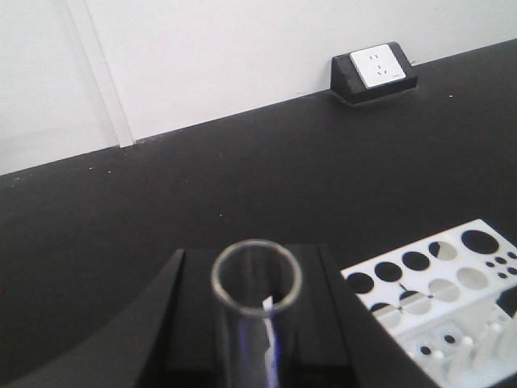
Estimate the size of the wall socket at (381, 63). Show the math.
Actual size ≈ 8.6 cm
Edge pixels: (357, 71), (396, 59)
Size in the image = √((396 − 357)² + (71 − 59)²) = 41 px
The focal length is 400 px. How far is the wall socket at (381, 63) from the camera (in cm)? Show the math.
Depth = focal length × actual size ÷ size in the image = 400 × 8.6 ÷ 41 = 83.9 cm
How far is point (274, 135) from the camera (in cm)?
72.4
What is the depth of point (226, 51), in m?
0.73
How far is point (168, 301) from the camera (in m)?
0.10
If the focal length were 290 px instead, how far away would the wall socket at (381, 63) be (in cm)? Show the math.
Depth = focal length × actual size ÷ size in the image = 290 × 8.6 ÷ 41 = 60.8 cm
